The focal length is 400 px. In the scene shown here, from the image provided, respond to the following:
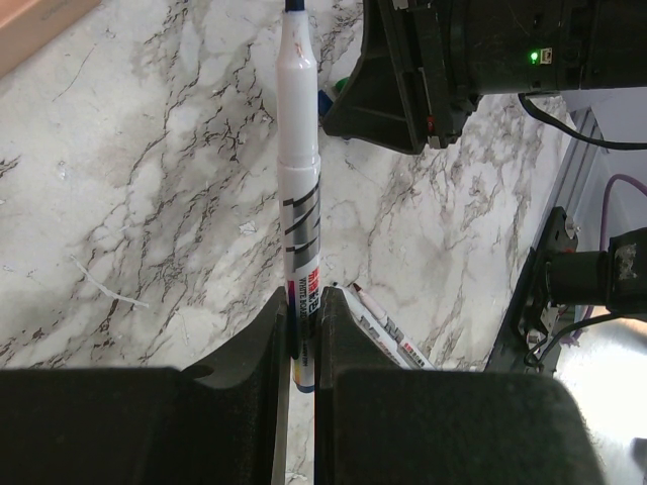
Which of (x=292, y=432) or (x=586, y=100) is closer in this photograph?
(x=292, y=432)

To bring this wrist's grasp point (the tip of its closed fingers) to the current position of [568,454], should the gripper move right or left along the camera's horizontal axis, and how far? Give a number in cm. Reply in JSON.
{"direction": "right", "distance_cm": 2.7}

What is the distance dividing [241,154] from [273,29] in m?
0.09

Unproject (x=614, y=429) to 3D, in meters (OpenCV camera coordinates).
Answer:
(0.438, 0.278, 0.599)

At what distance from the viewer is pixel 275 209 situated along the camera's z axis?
0.26 metres

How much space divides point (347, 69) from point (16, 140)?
220 millimetres

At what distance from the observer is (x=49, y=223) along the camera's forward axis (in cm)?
18.0

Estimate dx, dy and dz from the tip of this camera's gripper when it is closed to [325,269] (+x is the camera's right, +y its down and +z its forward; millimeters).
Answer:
(6, -4, 128)

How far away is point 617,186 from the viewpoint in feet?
2.17

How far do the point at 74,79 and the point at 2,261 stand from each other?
0.301 ft

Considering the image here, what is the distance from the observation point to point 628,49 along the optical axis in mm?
154

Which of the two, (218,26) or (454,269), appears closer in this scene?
(218,26)

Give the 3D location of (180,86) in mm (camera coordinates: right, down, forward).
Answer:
(-83, -91, 222)

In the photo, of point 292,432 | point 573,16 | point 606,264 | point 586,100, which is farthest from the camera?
point 586,100

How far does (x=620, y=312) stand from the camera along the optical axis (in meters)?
0.40

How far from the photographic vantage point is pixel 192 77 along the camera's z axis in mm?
227

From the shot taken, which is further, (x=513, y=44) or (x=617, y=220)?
(x=617, y=220)

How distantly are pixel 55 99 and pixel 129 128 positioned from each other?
33 mm

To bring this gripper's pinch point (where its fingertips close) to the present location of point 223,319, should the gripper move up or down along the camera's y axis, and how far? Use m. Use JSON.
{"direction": "down", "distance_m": 0.023}

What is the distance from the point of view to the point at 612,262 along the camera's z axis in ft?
1.36

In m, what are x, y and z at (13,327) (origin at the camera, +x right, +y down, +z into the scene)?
(-0.136, 0.035, 0.170)

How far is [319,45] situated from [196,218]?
0.16 m

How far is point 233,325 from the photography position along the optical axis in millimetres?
232

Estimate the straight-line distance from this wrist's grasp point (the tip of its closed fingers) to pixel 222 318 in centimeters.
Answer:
9.8

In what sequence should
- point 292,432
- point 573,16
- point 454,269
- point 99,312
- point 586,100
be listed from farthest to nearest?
point 586,100, point 454,269, point 99,312, point 573,16, point 292,432

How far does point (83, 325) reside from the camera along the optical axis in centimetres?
18.6

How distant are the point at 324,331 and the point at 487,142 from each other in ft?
1.29
